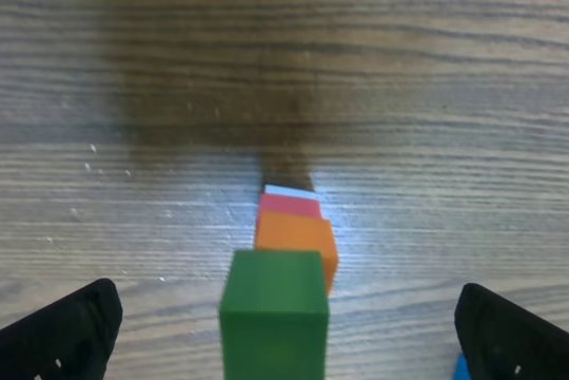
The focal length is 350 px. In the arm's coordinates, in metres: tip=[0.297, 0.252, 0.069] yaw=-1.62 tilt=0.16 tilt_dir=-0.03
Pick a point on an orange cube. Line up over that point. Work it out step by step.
Orange cube: pixel (303, 242)
Going straight down, the gripper lands at: (287, 299)
Offset right in the picture ≈ 0.004 m
Offset up in the picture ≈ 0.011 m
Picture right, in the arm's axes = (cos(yaw), sin(yaw)) = (cos(-1.62), sin(-1.62)) = (-0.049, -0.999)
Picture up, in the arm's axes = (-sin(yaw), cos(yaw)) = (0.999, -0.049)
Move = offset right × picture right + offset up × picture up = 0.004 × (-0.049, -0.999) + 0.011 × (0.999, -0.049) = (0.011, -0.005) m
New position = tip + move = (0.297, 0.252) + (0.011, -0.005) = (0.308, 0.247) m
Distance to move = √(0.011² + (-0.005)²) = 0.012 m
Lined up before moving (within 0.02 m)? 0.012 < 0.02, so yes
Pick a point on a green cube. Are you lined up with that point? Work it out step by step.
Green cube: pixel (274, 310)
Going straight down, the gripper lands at: (287, 299)
Offset right in the picture ≈ -0.004 m
Offset up in the picture ≈ 0.012 m, after correcting for the viewing angle (in raw pixels, the point is below the landing spot)
Picture right, in the arm's axes = (cos(yaw), sin(yaw)) = (cos(-1.62), sin(-1.62)) = (-0.049, -0.999)
Picture up, in the arm's axes = (-sin(yaw), cos(yaw)) = (0.999, -0.049)
Move = offset right × picture right + offset up × picture up = -0.004 × (-0.049, -0.999) + 0.012 × (0.999, -0.049) = (0.012, 0.003) m
New position = tip + move = (0.297, 0.252) + (0.012, 0.003) = (0.309, 0.255) m
Distance to move = √(0.012² + 0.003²) = 0.012 m
Lined up (within 0.02 m)? 0.012 < 0.02, so yes
